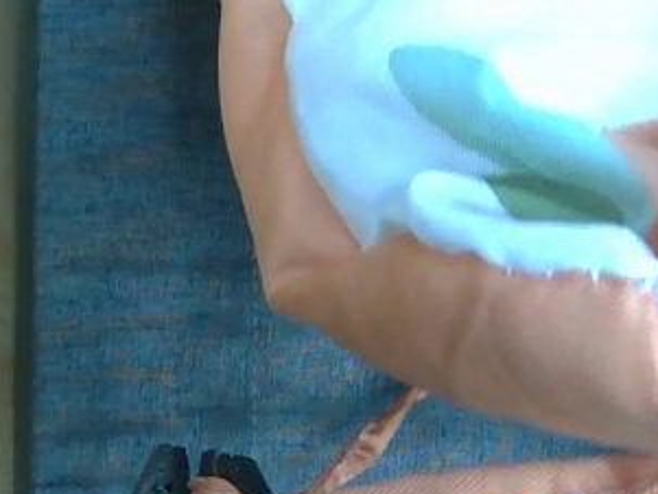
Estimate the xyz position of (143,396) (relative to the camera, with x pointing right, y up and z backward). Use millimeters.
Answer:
(-41, -33, -202)

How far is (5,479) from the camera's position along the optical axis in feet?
0.638

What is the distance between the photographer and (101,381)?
0.201 meters

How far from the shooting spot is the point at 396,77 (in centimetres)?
12.2

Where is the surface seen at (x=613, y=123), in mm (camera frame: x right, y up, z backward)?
(33, 14, -117)

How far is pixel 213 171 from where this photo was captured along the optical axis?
211 millimetres

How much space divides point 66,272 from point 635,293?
5.58 inches

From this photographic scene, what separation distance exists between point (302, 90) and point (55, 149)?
0.096m

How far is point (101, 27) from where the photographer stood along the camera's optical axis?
21.2cm

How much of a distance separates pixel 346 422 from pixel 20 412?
73 mm

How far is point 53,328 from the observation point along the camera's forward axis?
201mm

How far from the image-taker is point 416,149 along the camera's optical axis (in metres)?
0.121

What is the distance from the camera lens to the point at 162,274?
8.12 inches

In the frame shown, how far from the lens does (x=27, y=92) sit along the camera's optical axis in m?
0.220

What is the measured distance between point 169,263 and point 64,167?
3.1cm

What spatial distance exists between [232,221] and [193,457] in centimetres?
5.3

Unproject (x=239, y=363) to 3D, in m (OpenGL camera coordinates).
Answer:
(-0.020, -0.026, -0.208)
